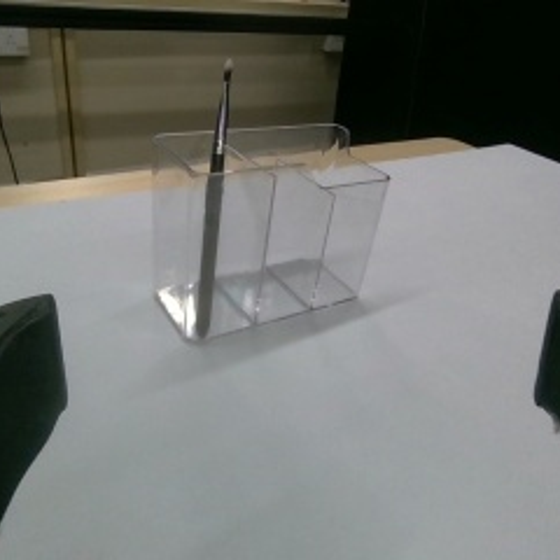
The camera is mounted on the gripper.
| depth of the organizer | 27.0 centimeters |
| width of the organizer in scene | 13.3 centimeters |
